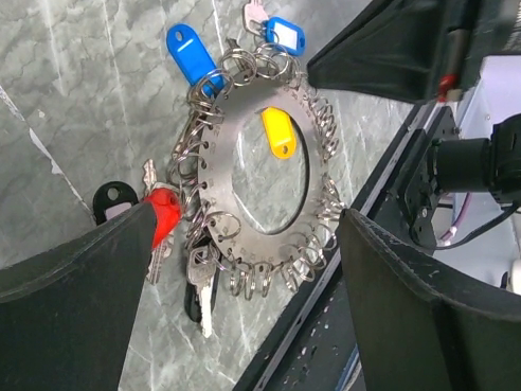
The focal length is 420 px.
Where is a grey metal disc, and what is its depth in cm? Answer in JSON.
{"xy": [256, 247], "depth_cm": 27.6}
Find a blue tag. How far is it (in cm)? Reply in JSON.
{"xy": [282, 33], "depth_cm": 30.1}
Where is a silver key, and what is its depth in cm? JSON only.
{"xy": [256, 17], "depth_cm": 28.7}
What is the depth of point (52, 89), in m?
0.184
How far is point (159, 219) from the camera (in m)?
0.208
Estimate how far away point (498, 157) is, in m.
0.424
